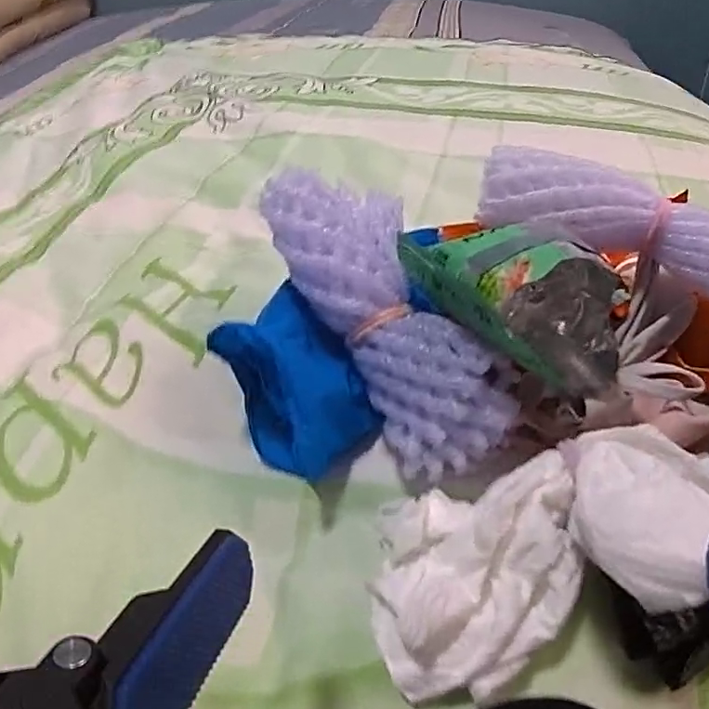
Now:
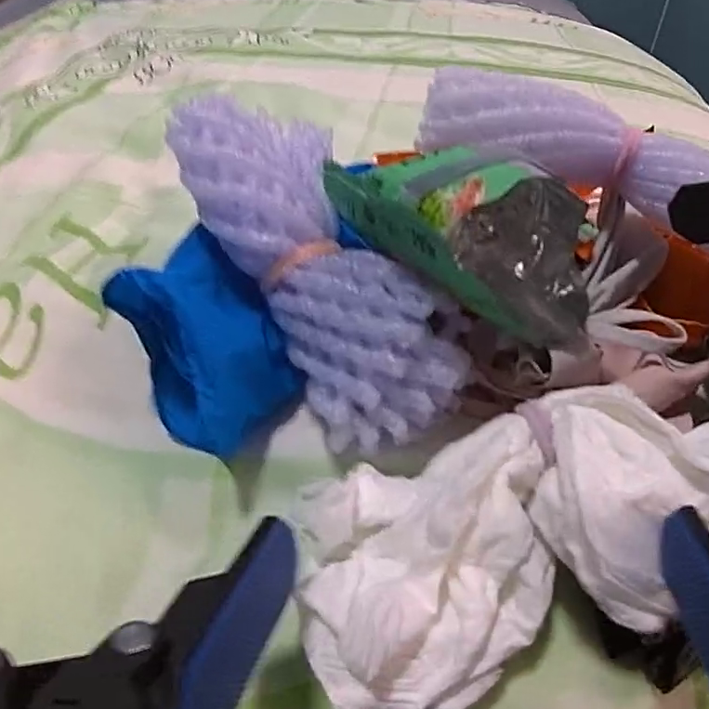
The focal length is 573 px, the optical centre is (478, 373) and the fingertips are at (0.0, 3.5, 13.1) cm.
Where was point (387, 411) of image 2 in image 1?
[451, 447]
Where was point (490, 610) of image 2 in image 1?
[520, 606]
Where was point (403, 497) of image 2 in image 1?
[463, 515]
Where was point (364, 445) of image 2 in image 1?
[431, 473]
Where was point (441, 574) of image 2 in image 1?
[484, 574]
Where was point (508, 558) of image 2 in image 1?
[538, 564]
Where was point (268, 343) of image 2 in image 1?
[351, 388]
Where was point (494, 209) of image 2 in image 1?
[541, 283]
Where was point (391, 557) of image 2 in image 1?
[447, 560]
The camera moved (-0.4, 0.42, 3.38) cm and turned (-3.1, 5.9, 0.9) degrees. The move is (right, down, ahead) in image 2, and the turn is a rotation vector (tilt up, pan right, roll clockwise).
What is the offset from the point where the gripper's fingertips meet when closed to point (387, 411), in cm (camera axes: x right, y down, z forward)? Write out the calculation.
Same point in image 1: (451, 447)
Lens distortion: small
Corrected for the turn = (451, 447) rotated by (3.1, -5.9, -0.9) degrees = (393, 417)
Parallax in x = 393 - 387 = 6 px, too small to triangulate
Estimated depth ≈ 14.3 cm
Right of the camera = (x - centre x) × depth / focal length = (387 - 478) × 14.3 / 573 = -2.3 cm
Down from the camera = (y - centre y) × depth / focal length = (411 - 373) × 14.3 / 573 = 0.9 cm
From the fingertips = (right, down, depth) - fingertips = (-2.3, 0.9, 14.3) - (0.0, 3.5, 13.1) = (-2.3, -2.6, 1.2) cm
Between the fingers? no
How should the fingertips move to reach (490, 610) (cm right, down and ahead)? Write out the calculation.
Same point in image 1: (520, 606)
Lens distortion: noticeable, but triangulation still works here
Corrected for the turn = (520, 606) rotated by (3.1, -5.9, -0.9) degrees = (464, 570)
Parallax in y = 570 - 610 = -40 px
Pixels from centre = 570 - 373 = 197 px
Depth = (focal length × move down - pixels from centre × move ahead) / parallax = (573 × 0.42 - 197 × 3.38) / (-40) = (240.66 - 665.86) / (-40) = -425.2 / (-40) = 10.6 cm
Right of the camera ≈ 0.2 cm
Down from the camera ≈ 4.7 cm
From the fingertips = (right, down, depth) - fingertips = (0.2, 4.7, 10.6) - (0.0, 3.5, 13.1) = (0.2, 1.2, -2.5) cm
Between the fingers? maybe
